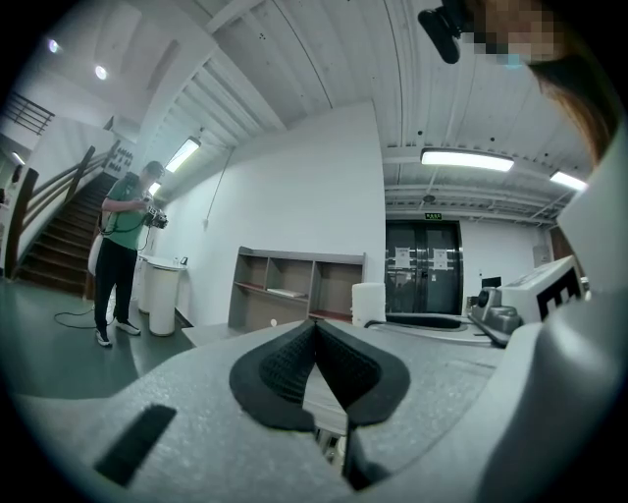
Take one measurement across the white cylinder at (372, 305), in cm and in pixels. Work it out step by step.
True span ≈ 3.0 cm
Endpoints: (352, 305), (385, 305)
Span in the image = 385 - 352 = 33 px
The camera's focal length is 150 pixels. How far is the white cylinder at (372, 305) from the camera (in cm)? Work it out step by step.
Depth = focal length * true span / span in the image = 150 * 3.0 / 33 = 13.6 cm
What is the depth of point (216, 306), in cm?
120.9
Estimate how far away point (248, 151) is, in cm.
160.8
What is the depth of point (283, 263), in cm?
98.6
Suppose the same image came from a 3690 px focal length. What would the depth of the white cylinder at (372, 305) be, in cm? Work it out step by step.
Depth = focal length * true span / span in the image = 3690 * 3.0 / 33 = 335.5 cm
